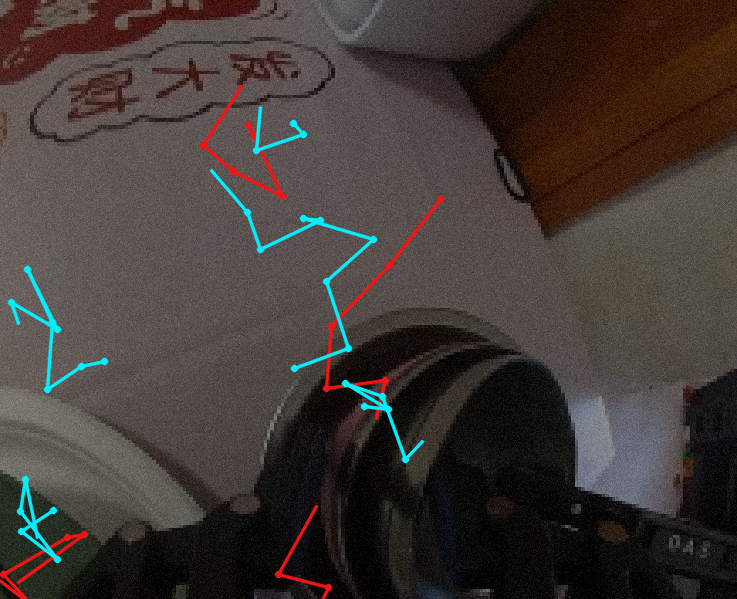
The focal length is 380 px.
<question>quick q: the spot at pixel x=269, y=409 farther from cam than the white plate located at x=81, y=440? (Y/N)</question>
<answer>Y.</answer>
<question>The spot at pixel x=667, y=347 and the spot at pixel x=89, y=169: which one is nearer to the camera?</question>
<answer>Of the spot at pixel x=667, y=347 and the spot at pixel x=89, y=169, the camera is closer to the spot at pixel x=89, y=169.</answer>
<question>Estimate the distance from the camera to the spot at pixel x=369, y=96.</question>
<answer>The distance between the lens and the spot at pixel x=369, y=96 is 262 mm.</answer>
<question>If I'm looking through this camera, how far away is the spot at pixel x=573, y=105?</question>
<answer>From the lens, the spot at pixel x=573, y=105 is about 252 mm away.</answer>
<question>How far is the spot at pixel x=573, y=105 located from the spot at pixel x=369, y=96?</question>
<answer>The segment joining the spot at pixel x=573, y=105 and the spot at pixel x=369, y=96 has a length of 167 mm.</answer>
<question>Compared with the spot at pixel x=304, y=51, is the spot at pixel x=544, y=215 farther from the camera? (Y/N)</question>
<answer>Y.</answer>
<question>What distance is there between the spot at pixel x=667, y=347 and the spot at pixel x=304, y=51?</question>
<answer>The Euclidean distance from the spot at pixel x=667, y=347 to the spot at pixel x=304, y=51 measures 371 mm.</answer>
